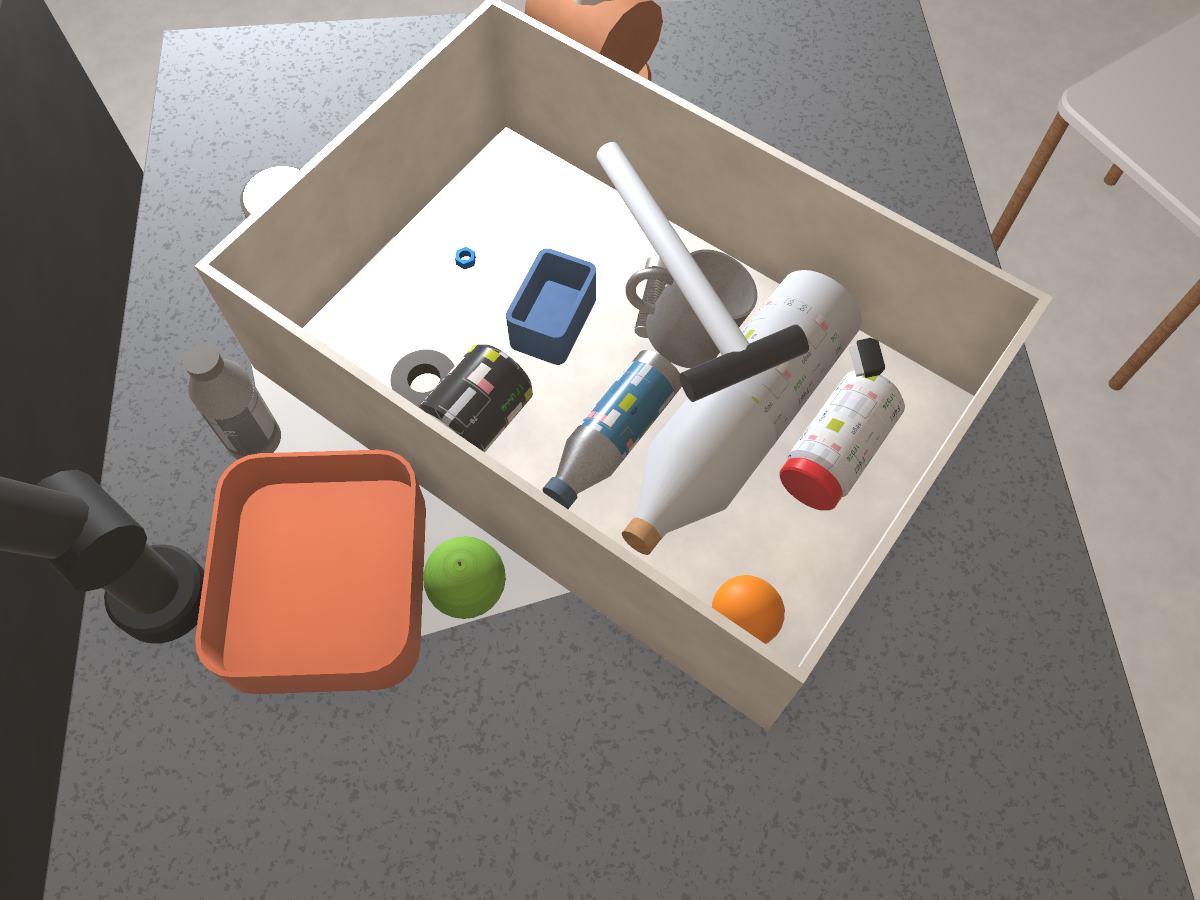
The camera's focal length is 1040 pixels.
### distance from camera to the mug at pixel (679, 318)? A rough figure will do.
961 mm

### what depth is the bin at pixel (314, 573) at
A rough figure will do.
935 mm

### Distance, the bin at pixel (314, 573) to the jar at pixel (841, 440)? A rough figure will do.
486 mm

